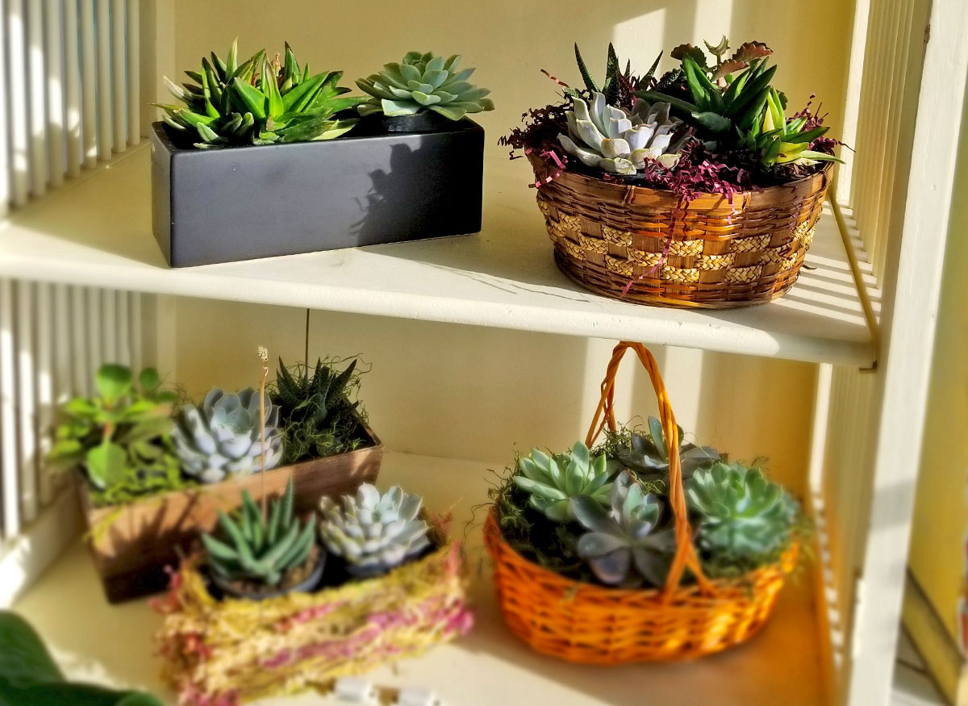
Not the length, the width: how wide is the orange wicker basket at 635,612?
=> 0.25 meters
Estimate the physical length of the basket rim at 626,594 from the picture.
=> 0.25 meters
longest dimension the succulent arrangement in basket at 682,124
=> 0.25 meters
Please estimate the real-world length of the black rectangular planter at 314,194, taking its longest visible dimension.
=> 0.28 meters
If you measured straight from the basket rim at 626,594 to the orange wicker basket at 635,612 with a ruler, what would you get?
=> 0.02 meters
